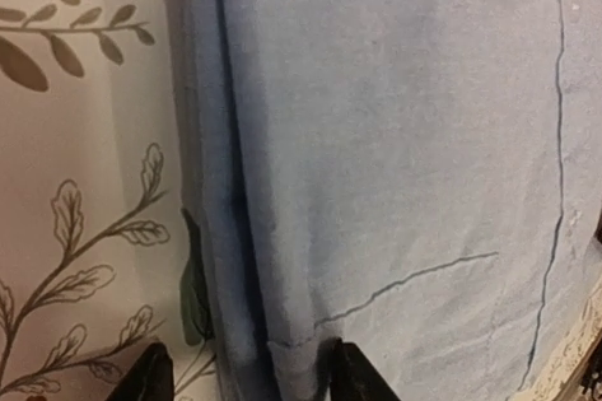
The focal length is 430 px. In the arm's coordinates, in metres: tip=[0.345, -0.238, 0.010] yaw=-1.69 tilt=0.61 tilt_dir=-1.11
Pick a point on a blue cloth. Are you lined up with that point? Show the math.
Blue cloth: pixel (405, 33)
Going straight down, the gripper lands at: (251, 361)
Offset right in the image ≈ 0.045 m
Offset up in the image ≈ 0.077 m
Image right, in the arm's axes = (cos(yaw), sin(yaw)) = (cos(-1.69), sin(-1.69)) = (-0.119, -0.993)
Image up, in the arm's axes = (-sin(yaw), cos(yaw)) = (0.993, -0.119)
Move = offset right * image right + offset up * image up = 0.045 * (-0.119, -0.993) + 0.077 * (0.993, -0.119) = (0.071, -0.054) m
Goal = tip + move = (0.345, -0.238) + (0.071, -0.054) = (0.416, -0.292) m
Distance to move = sqrt(0.071^2 + (-0.054)^2) = 0.089 m
Lined up (within 0.02 m)? 0.089 >= 0.02, so no
